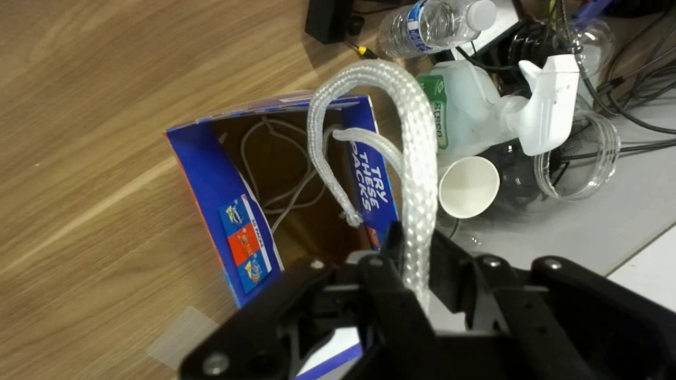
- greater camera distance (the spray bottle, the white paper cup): the white paper cup
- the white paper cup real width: 8.0 cm
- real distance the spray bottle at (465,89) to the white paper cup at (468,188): 15.2 cm
